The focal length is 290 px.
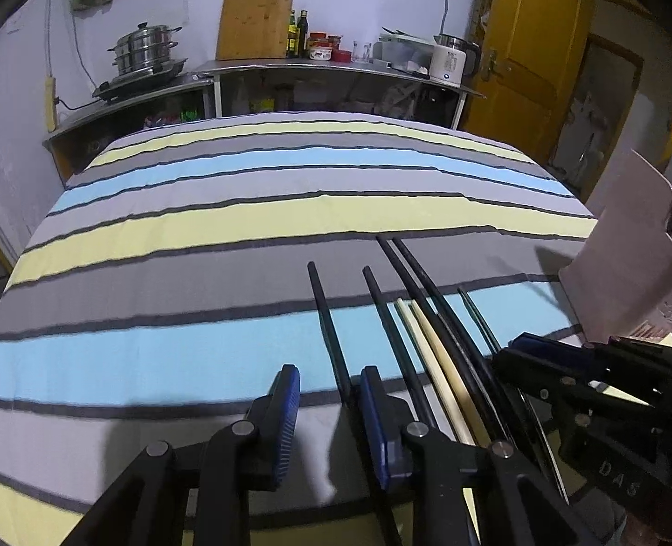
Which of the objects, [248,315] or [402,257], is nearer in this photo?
[248,315]

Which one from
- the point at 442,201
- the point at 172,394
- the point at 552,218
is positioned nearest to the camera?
the point at 172,394

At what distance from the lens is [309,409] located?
0.113 meters

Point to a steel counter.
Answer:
(319, 64)

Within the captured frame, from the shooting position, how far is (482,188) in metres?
0.281

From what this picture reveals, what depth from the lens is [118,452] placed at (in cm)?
8.2

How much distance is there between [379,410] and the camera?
0.279ft

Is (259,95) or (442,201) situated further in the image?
(259,95)

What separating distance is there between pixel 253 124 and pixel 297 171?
162 millimetres

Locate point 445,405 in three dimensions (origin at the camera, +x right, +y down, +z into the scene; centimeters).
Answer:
(5.2, 6.2, 11.9)

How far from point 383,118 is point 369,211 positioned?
0.933 feet

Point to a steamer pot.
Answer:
[148,49]

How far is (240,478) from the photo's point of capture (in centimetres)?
5.6

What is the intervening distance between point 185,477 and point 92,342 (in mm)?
115

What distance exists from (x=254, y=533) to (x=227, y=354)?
0.273ft

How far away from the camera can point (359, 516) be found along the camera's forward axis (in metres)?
0.083

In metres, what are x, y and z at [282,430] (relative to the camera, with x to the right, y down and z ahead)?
(-0.016, 0.047, 0.077)

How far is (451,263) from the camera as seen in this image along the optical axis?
0.185m

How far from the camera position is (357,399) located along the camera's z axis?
118 mm
